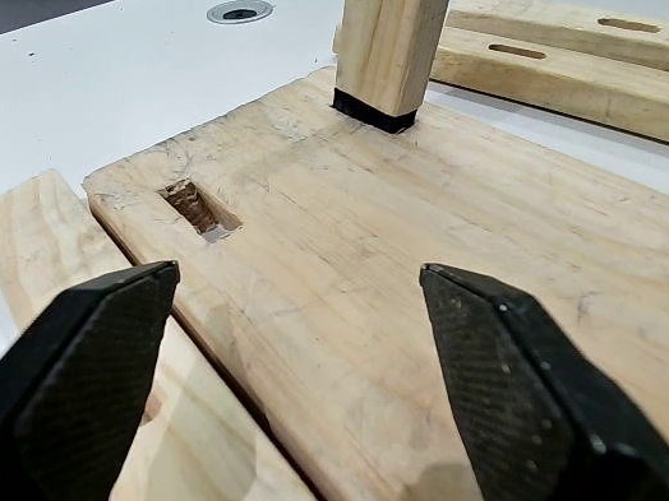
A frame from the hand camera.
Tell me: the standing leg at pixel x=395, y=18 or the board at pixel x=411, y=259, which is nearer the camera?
The board is nearer the lens.

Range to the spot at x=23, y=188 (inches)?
Around 6.0 in.

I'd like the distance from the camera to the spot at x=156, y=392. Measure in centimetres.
9.5 cm.

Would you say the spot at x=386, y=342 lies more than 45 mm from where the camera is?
Yes.

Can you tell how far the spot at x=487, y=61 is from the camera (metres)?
Somewhere near 0.229 m.

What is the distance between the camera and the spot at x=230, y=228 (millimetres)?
142 mm.

